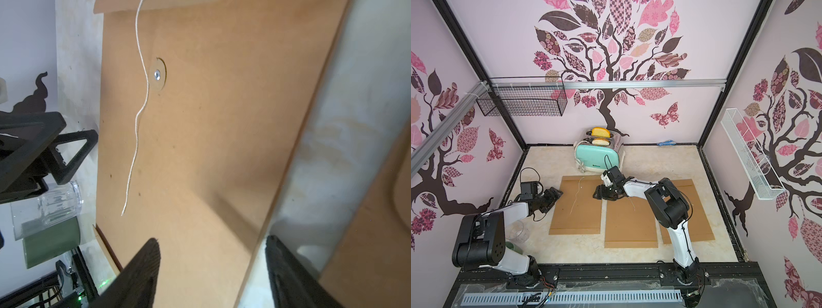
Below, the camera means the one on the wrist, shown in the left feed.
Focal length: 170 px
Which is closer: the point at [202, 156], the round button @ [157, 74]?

The point at [202, 156] is nearer the lens.

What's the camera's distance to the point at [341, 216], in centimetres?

I'd say 7.2 centimetres.

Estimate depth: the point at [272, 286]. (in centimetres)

9.1 centimetres or so.

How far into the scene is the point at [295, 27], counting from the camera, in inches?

Maybe 2.9 inches.

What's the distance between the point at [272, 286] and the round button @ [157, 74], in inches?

Just about 6.1 inches.

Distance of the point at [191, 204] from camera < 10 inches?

yes

